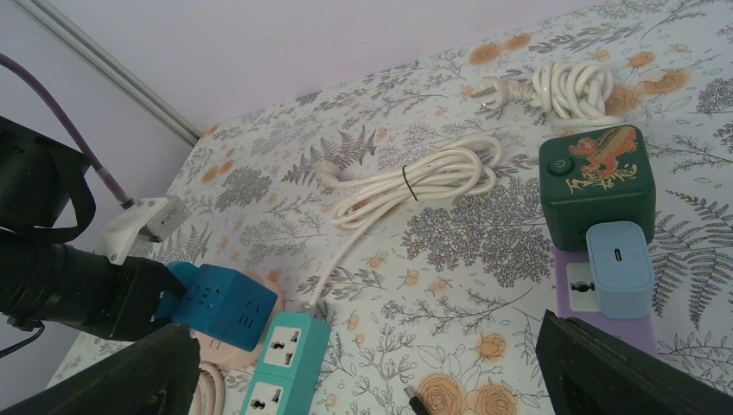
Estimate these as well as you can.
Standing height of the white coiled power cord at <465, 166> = 4.1 centimeters
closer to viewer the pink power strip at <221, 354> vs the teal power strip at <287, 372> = the teal power strip
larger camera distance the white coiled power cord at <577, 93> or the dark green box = the white coiled power cord
